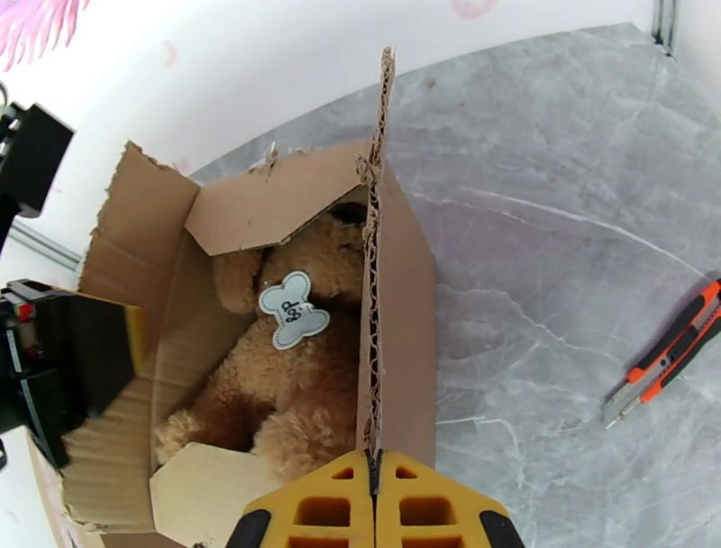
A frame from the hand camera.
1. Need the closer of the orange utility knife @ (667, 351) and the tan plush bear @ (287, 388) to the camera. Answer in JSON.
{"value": "tan plush bear"}
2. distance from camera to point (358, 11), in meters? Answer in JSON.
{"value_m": 0.352}
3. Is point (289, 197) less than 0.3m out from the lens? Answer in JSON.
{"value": true}
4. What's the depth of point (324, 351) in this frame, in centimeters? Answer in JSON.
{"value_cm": 19.6}
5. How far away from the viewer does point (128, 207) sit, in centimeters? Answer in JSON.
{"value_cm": 18.0}
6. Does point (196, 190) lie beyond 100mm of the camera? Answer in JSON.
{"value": true}
